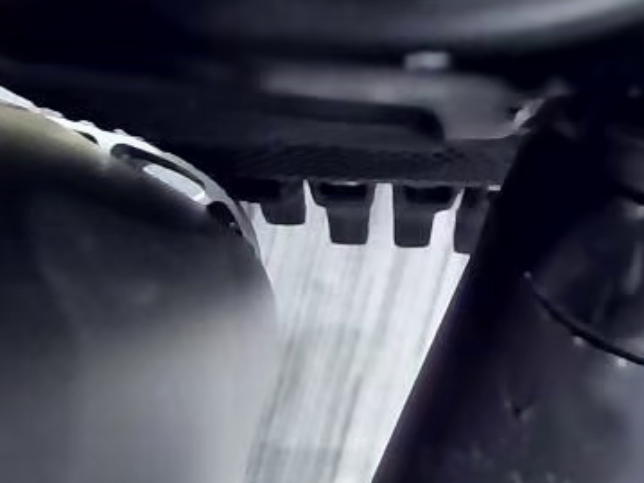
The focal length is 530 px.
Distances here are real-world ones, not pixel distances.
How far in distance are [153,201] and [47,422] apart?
4.0 cm

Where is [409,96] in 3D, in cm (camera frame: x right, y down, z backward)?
(0.9, -1.5, -5.6)

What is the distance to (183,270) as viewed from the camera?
0.280ft

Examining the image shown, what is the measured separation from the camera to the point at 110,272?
0.258ft

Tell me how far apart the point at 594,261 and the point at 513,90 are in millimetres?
19

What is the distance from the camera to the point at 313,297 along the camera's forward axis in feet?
2.000

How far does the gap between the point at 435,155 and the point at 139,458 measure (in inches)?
2.16

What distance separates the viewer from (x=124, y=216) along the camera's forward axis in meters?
0.084

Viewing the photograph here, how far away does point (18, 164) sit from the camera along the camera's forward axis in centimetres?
7.3

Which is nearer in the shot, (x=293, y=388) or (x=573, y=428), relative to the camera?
(x=573, y=428)

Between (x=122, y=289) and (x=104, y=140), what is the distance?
48mm

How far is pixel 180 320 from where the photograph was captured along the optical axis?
0.079m

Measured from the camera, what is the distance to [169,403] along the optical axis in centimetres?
7.4

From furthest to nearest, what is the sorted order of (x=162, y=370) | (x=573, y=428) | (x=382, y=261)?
1. (x=382, y=261)
2. (x=162, y=370)
3. (x=573, y=428)

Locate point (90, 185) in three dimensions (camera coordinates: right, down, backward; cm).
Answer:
(-3.2, -0.7, -8.2)

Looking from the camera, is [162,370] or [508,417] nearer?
[508,417]

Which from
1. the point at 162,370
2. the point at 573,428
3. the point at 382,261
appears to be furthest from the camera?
the point at 382,261

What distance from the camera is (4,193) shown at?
0.071 m

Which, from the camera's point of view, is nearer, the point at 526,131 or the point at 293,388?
the point at 526,131

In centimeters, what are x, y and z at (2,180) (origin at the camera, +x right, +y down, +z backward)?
(-3.7, -0.7, -7.1)

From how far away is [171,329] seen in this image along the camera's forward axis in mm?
77
